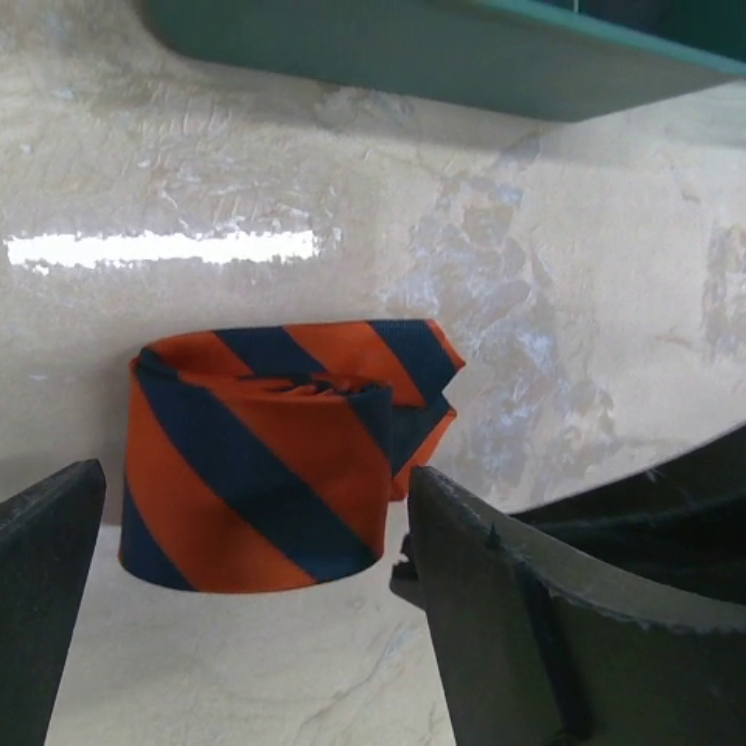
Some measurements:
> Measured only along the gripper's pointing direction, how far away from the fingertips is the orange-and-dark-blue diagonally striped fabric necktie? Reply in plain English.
Something like 1.5 centimeters.
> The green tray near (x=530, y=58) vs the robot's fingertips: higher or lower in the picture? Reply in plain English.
In the picture, the green tray near (x=530, y=58) appears higher than the robot's fingertips.
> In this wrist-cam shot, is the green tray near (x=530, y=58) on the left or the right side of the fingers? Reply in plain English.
Right, as far as I can tell.
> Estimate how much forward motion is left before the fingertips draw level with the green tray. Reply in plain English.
I'd say 12.6 centimeters.
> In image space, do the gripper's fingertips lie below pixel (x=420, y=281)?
Yes.
